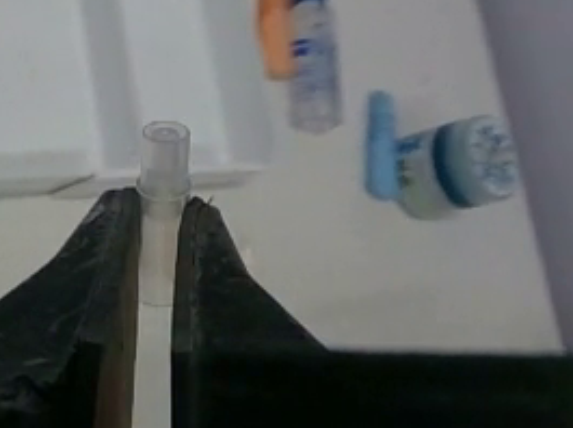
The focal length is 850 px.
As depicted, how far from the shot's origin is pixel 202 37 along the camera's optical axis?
1.725 feet

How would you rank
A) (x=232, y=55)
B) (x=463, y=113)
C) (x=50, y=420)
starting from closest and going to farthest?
(x=50, y=420) < (x=232, y=55) < (x=463, y=113)

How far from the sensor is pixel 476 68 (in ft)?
2.577

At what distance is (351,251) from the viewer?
0.597 m

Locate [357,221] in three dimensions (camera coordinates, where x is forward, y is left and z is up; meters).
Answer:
(0.610, -0.049, -0.004)

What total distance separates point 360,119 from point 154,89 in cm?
19.8

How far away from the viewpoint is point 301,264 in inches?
21.91

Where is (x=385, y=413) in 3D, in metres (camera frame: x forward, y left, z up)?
(0.034, -0.004, -0.008)

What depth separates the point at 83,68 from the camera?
452 mm

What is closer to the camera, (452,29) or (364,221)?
(364,221)

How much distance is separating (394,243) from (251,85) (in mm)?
187

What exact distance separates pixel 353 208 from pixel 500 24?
338 mm

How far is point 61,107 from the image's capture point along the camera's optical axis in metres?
0.438

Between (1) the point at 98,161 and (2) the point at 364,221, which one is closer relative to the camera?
(1) the point at 98,161

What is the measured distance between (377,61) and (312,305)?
0.218 meters

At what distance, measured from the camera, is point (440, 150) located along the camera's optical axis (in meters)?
0.617

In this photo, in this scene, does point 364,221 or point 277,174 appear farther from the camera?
point 364,221

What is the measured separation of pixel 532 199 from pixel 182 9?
44.8cm

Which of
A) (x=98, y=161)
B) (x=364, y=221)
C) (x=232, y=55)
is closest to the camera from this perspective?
(x=98, y=161)

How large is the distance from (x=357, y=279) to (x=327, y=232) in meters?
0.041

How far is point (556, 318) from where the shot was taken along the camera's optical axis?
82.7 cm

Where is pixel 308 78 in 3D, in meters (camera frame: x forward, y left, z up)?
(0.579, -0.014, 0.092)

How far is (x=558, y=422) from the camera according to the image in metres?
0.034
